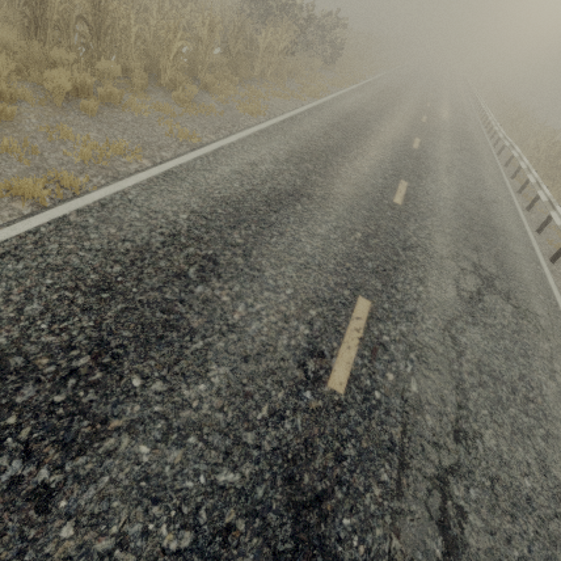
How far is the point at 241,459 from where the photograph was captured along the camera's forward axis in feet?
10.2

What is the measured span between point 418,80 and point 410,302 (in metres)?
34.1

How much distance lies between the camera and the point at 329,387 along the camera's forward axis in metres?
4.01

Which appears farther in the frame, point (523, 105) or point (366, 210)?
point (523, 105)

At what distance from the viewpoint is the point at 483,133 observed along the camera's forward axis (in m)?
23.8

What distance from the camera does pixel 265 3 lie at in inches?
681

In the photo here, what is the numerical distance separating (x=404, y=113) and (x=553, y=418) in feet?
53.5

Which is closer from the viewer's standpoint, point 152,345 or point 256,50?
point 152,345

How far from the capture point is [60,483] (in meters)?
2.56

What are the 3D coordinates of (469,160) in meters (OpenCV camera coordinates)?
(7.00, -4.44, 15.67)

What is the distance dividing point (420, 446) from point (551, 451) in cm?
180

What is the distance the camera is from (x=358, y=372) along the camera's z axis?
431cm

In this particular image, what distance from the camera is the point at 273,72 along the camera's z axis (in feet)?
53.5

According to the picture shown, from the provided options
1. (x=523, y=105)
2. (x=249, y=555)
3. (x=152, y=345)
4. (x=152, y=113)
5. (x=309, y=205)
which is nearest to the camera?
(x=249, y=555)

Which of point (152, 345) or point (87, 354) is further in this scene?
point (152, 345)

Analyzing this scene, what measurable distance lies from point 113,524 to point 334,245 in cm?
470

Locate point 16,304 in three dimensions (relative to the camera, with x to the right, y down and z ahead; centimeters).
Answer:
(-224, 20, 352)

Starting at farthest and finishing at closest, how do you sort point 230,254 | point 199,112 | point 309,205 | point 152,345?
point 199,112 > point 309,205 > point 230,254 > point 152,345

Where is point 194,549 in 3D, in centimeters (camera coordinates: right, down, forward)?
(-52, 164, 254)

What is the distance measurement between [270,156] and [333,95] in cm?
965

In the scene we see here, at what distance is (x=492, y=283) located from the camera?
7.48 meters

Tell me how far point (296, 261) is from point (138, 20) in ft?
36.1

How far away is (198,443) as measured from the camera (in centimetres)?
309
